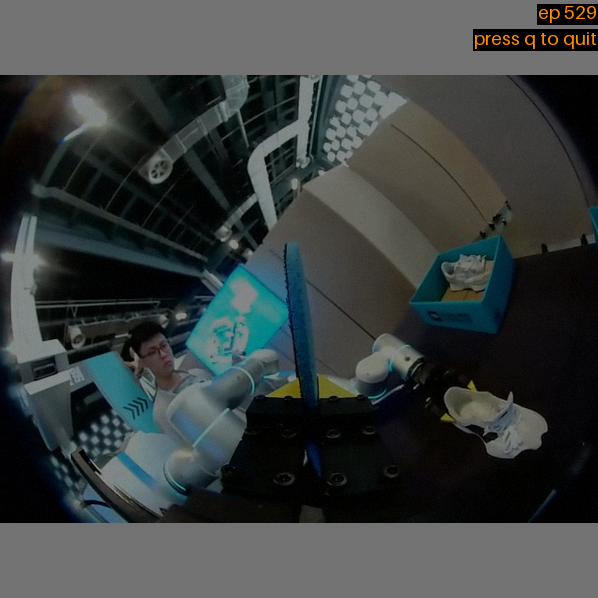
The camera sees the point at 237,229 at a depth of 6.51 m.
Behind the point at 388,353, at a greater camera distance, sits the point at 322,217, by 1.09 m.
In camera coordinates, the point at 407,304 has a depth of 1.82 m.
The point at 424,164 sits 1.50 m from the camera.
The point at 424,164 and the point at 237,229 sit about 6.51 m from each other.
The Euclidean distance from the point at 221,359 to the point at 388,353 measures 1.65 m.
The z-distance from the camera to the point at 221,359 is 1.73 m.
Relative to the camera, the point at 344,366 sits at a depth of 2.10 m.
